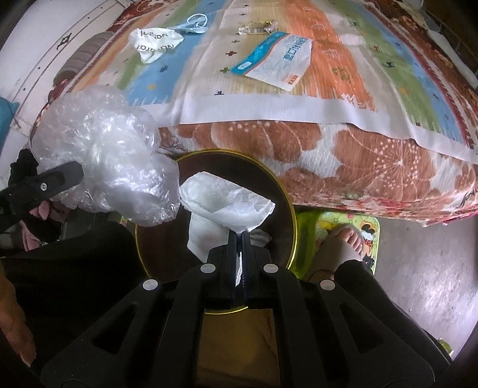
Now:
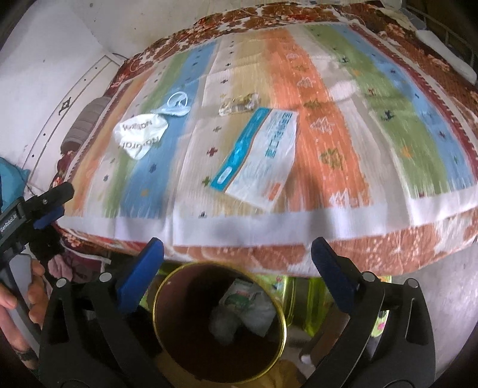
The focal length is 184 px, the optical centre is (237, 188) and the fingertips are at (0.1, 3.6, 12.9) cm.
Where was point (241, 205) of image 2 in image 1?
[260, 85]
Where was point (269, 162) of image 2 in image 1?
[287, 62]
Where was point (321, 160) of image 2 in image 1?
[332, 71]
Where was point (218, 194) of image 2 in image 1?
[238, 77]
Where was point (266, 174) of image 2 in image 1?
[284, 69]
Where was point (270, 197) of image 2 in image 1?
[289, 82]
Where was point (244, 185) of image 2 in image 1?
[264, 72]
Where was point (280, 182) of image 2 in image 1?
[298, 75]
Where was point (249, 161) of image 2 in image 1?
[268, 59]
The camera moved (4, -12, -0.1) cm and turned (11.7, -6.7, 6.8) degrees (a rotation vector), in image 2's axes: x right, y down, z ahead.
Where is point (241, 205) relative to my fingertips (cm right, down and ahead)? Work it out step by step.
Match in image 1: (260, 85)
Lens distortion: too large to triangulate
Estimated depth ≈ 24.6 cm
Right of the camera = (x - centre x) · depth / focal length = (241 - 237) · 24.6 / 184 = 0.5 cm
Down from the camera = (y - centre y) · depth / focal length = (205 - 188) · 24.6 / 184 = 2.3 cm
Offset = (right, down, depth) - fingertips = (0.5, 2.3, 24.6) - (0.1, 3.6, 12.9) = (0.4, -1.3, 11.7) cm
Between the fingers? no
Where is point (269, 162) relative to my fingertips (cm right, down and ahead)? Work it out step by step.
Match in image 1: (287, 62)
Lens distortion: too large to triangulate
Estimated depth ≈ 25.8 cm
Right of the camera = (x - centre x) · depth / focal length = (269 - 237) · 25.8 / 184 = 4.5 cm
Down from the camera = (y - centre y) · depth / focal length = (162 - 188) · 25.8 / 184 = -3.6 cm
Offset = (right, down, depth) - fingertips = (4.5, -3.6, 25.8) - (0.1, 3.6, 12.9) = (4.4, -7.2, 12.9) cm
Between the fingers? no
